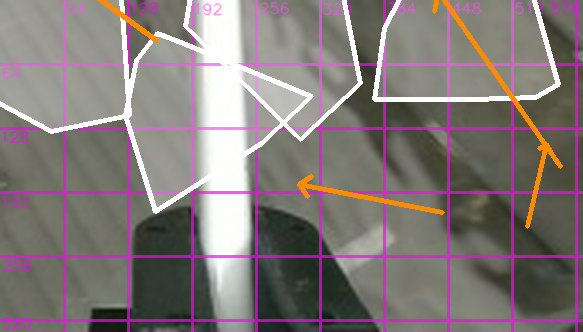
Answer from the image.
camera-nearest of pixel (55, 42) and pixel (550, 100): Pixel (550, 100).
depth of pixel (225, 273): 9.8 cm.
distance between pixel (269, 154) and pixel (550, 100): 7.8 cm.
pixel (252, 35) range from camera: 21.1 cm.
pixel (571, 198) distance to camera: 21.2 cm.
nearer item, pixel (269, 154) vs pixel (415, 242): Pixel (415, 242).
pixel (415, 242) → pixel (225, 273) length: 9.9 cm.
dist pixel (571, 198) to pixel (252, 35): 9.6 cm.
